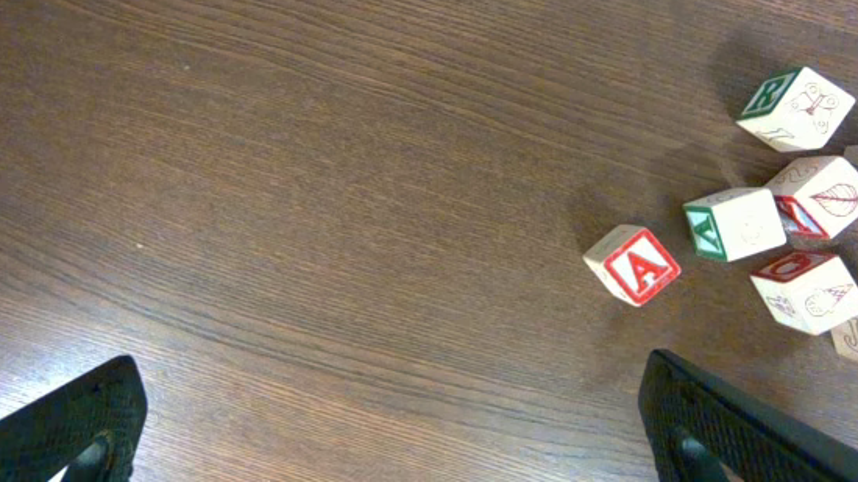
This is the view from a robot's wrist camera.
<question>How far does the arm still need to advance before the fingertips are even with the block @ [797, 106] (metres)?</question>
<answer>0.174 m</answer>
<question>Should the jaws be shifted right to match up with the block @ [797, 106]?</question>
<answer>Yes</answer>
